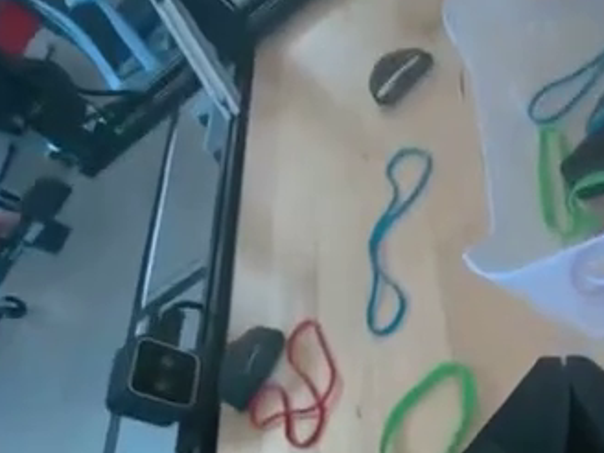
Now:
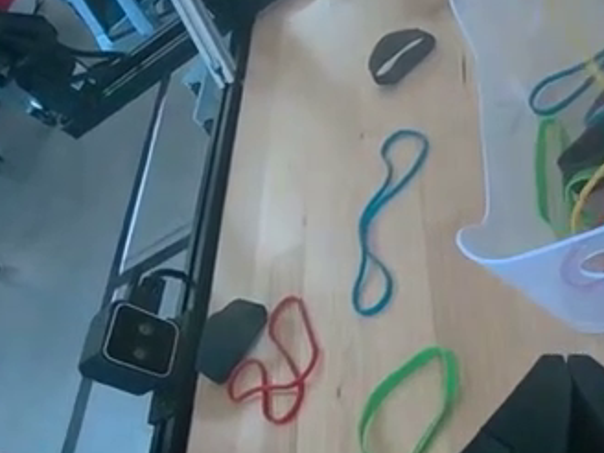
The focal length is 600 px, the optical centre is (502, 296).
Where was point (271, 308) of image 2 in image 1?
[288, 333]
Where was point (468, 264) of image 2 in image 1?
[478, 277]
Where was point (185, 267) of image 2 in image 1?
[202, 298]
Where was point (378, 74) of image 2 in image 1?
[378, 95]
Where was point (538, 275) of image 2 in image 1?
[546, 285]
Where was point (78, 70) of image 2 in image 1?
[89, 111]
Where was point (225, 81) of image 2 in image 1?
[231, 113]
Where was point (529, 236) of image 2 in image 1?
[536, 246]
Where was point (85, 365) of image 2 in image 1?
[112, 400]
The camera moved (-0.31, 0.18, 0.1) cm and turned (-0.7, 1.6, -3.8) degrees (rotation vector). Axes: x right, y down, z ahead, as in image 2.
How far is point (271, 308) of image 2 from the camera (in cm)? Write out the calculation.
Same point in image 1: (288, 333)
Lens distortion: small
With the camera's turn undone = (288, 333) rotated by (0.7, -1.6, 3.8) degrees = (267, 311)
Shift in x = 267 - 271 = -4 px, too small to triangulate
Depth by eye: about 38.8 cm
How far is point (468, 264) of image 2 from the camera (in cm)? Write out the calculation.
Same point in image 1: (478, 277)
Lens distortion: small
With the camera's turn undone = (478, 277) rotated by (0.7, -1.6, 3.8) degrees = (463, 268)
Shift in x = 463 - 468 = -5 px, too small to triangulate
Depth by eye: about 32.5 cm
